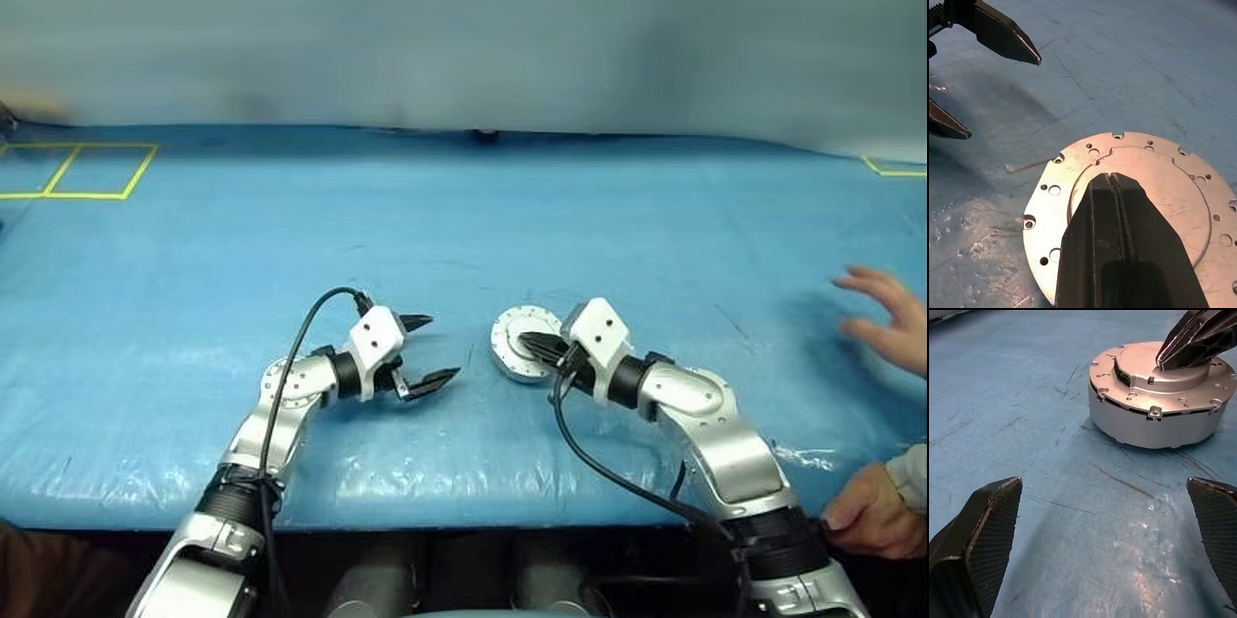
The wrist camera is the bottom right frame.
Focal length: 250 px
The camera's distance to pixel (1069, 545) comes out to 0.13 metres.
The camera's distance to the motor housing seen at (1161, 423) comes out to 0.14 metres.
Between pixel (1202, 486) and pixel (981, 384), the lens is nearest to pixel (1202, 486).
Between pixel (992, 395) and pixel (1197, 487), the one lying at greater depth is pixel (992, 395).
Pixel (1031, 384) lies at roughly 0.26 metres from the camera.
